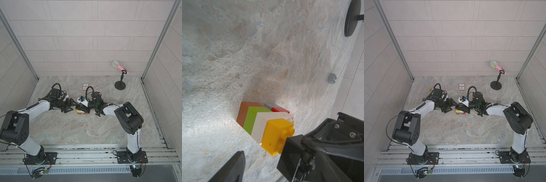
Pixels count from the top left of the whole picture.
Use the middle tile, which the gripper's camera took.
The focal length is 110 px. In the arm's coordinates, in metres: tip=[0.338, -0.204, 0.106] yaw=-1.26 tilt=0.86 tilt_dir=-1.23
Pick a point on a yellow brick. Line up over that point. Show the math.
Yellow brick: pixel (276, 135)
Where the gripper would land: (232, 114)
Gap right in the picture ≈ 0.011 m
Gap up in the picture ≈ 0.003 m
Picture right, in the arm's axes = (cos(yaw), sin(yaw)) = (cos(-1.26), sin(-1.26)) = (0.306, -0.952)
Picture up, in the arm's axes = (-sin(yaw), cos(yaw)) = (0.952, 0.306)
Move = gap right · picture right + gap up · picture up = 0.011 · (0.306, -0.952) + 0.003 · (0.952, 0.306) = (0.006, -0.010) m
New position = tip + move = (0.338, -0.204) + (0.006, -0.010) = (0.344, -0.214) m
Distance to move = √(0.006² + (-0.010)²) = 0.012 m
Lined up before moving (within 0.02 m)? 0.012 < 0.02, so yes
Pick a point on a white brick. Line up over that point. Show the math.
White brick: pixel (263, 123)
Where the gripper would land: (232, 114)
Gap right in the picture ≈ 0.011 m
Gap up in the picture ≈ 0.006 m (as if seen from straight overhead; perspective puts the point's pixel below the landing spot)
Picture right, in the arm's axes = (cos(yaw), sin(yaw)) = (cos(-1.26), sin(-1.26)) = (0.306, -0.952)
Picture up, in the arm's axes = (-sin(yaw), cos(yaw)) = (0.952, 0.306)
Move = gap right · picture right + gap up · picture up = 0.011 · (0.306, -0.952) + 0.006 · (0.952, 0.306) = (0.009, -0.009) m
New position = tip + move = (0.338, -0.204) + (0.009, -0.009) = (0.347, -0.213) m
Distance to move = √(0.009² + (-0.009)²) = 0.013 m
Lined up before moving (within 0.02 m)? 0.013 < 0.02, so yes
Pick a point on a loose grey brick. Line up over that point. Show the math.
Loose grey brick: pixel (332, 78)
Where the gripper would land: (232, 114)
Gap right in the picture ≈ 0.379 m
Gap up in the picture ≈ -0.037 m (as if seen from straight overhead; perspective puts the point's pixel above the landing spot)
Picture right, in the arm's axes = (cos(yaw), sin(yaw)) = (cos(-1.26), sin(-1.26)) = (0.306, -0.952)
Picture up, in the arm's axes = (-sin(yaw), cos(yaw)) = (0.952, 0.306)
Move = gap right · picture right + gap up · picture up = 0.379 · (0.306, -0.952) + (-0.037) · (0.952, 0.306) = (0.081, -0.372) m
New position = tip + move = (0.338, -0.204) + (0.081, -0.372) = (0.419, -0.576) m
Distance to move = √(0.081² + (-0.372)²) = 0.381 m
Lined up before moving (within 0.02 m)? 0.381 ≥ 0.02, so no
